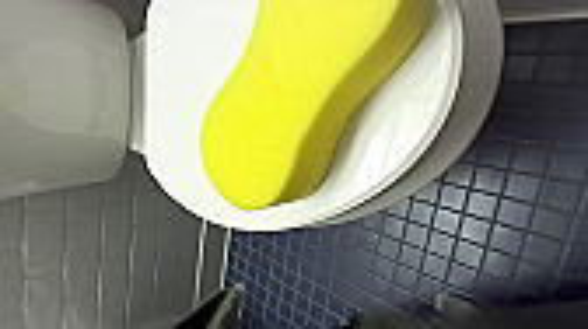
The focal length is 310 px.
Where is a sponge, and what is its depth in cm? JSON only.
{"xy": [330, 47], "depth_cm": 20.6}
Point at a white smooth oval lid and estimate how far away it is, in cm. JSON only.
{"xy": [180, 19], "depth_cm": 45.4}
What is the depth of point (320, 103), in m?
0.21
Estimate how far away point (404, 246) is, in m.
0.69
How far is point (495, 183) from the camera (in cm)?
56.6
